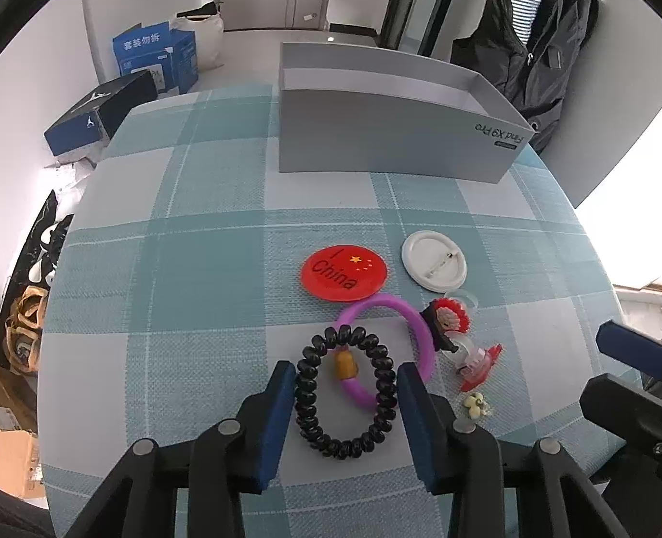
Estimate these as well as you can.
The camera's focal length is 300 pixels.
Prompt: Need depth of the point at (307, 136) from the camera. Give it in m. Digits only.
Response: 0.168

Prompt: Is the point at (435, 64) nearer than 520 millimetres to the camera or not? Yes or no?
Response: yes

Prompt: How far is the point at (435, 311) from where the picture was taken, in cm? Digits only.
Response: 13.7

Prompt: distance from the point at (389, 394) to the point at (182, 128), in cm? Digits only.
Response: 24.8

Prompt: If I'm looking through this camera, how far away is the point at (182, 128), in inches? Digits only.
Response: 8.2

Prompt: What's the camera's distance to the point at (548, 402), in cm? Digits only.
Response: 13.2

